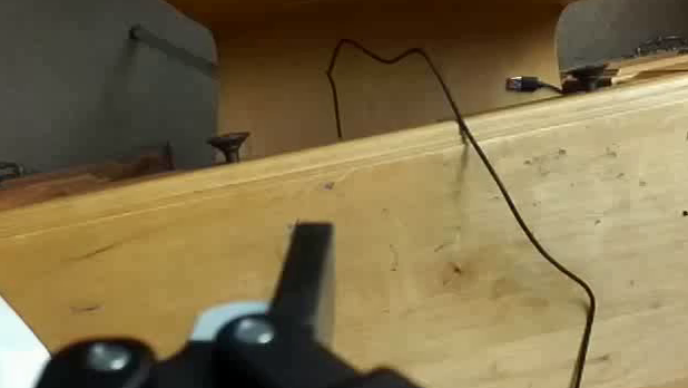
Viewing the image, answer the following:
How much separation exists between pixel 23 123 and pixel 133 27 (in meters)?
0.218

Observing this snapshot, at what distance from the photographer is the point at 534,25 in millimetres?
818

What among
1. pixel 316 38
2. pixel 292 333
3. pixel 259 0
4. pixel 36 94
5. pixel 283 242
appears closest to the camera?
pixel 292 333

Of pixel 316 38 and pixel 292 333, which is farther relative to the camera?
pixel 316 38

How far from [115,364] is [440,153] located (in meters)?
0.397

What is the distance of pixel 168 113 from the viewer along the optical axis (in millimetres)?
1285

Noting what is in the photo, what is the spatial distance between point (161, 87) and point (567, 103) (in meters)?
0.892

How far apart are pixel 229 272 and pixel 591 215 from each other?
0.226 meters

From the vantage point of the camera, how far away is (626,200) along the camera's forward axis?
50.8cm

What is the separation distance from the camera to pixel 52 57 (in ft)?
4.138

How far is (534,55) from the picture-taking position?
32.53 inches

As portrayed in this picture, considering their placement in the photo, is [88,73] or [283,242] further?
[88,73]

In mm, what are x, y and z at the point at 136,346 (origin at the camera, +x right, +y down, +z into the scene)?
(-28, 21, 115)

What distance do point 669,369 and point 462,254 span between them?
161 millimetres

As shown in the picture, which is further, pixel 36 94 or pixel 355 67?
pixel 36 94

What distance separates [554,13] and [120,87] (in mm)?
719

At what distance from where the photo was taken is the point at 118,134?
1.281 meters

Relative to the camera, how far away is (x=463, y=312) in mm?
506

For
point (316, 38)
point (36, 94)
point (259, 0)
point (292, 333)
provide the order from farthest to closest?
point (36, 94) > point (316, 38) > point (259, 0) > point (292, 333)

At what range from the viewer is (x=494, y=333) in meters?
0.510

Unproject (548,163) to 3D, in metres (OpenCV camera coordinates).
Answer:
(0.127, -0.019, 0.500)

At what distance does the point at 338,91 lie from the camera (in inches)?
30.86

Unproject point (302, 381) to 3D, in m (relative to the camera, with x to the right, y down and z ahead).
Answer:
(-0.005, 0.024, 0.105)
